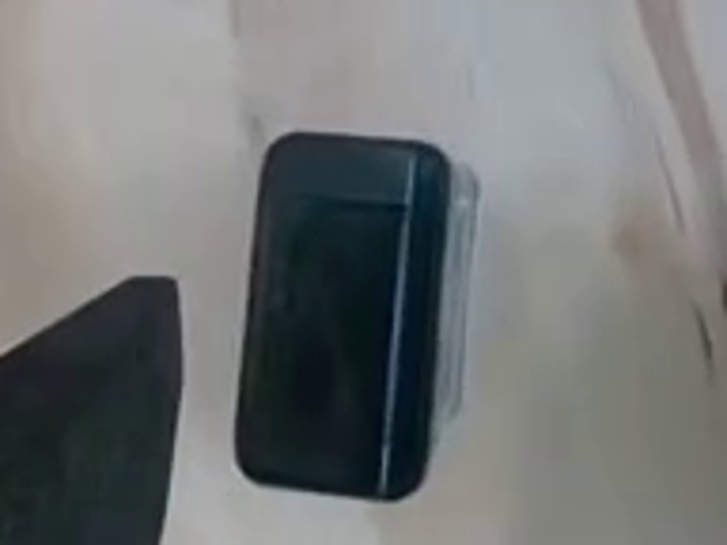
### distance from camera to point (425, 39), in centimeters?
I'd say 27.7 centimeters.

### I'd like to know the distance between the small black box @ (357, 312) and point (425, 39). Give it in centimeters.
roughly 10.0 centimeters

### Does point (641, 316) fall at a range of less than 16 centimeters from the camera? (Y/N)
N.

